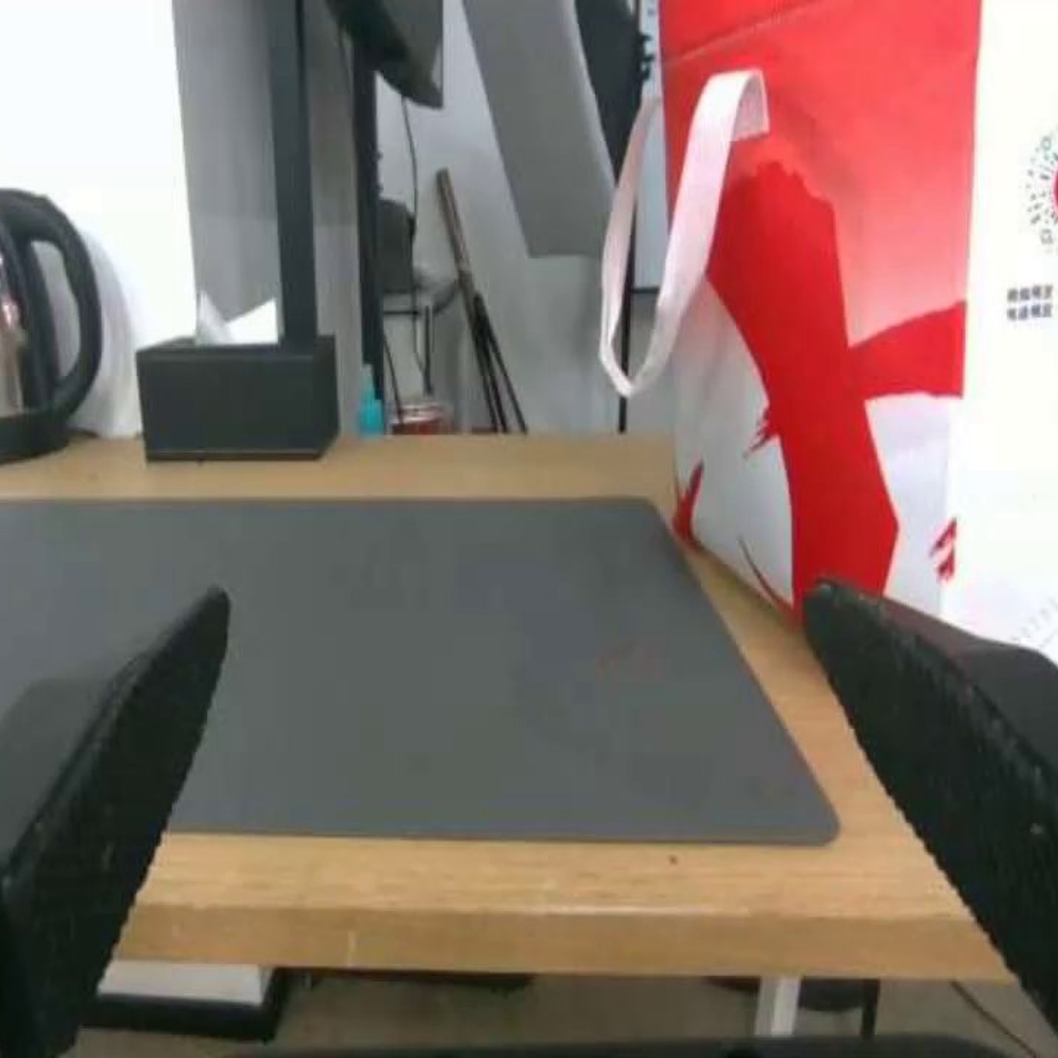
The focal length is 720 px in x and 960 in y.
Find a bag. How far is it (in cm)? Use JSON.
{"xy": [907, 332], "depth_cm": 31.6}
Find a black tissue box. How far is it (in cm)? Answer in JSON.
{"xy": [216, 401], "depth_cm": 79.1}
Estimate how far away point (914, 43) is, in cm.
29.7
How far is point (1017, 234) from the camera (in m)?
0.30
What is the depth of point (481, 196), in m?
3.31
